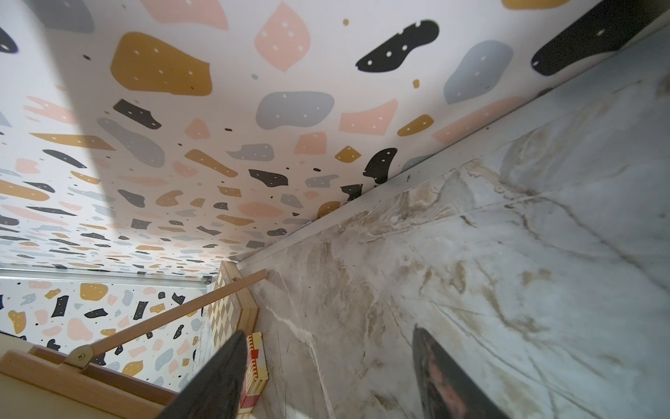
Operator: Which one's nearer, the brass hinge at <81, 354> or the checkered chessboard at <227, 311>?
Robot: The brass hinge
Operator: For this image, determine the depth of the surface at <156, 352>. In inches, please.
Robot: Around 29.7 inches
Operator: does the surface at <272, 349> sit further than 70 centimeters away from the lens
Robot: No
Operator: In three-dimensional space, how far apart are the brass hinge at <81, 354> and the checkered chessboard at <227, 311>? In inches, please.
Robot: Around 8.0 inches
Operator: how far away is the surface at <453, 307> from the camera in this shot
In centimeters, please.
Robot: Around 14.6 centimeters
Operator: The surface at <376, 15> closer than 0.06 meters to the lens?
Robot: No
